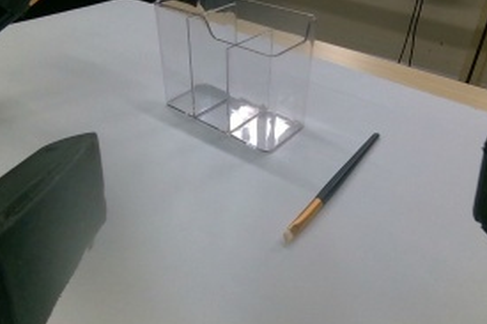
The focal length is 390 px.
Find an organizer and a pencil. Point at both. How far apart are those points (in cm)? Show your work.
Organizer: pixel (239, 91), depth ≈ 29.9 cm
Pencil: pixel (332, 186), depth ≈ 27.4 cm
Gap across the image ≈ 9.7 cm
Depth gap = 29.9 − 27.4 = 2.5 cm
Total distance = √(gap across the image² + depth gap²) = √(9.7² + 2.5²) = 10.0 cm
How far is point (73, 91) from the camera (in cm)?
39.5
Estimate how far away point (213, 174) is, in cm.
29.0
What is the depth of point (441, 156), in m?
0.316
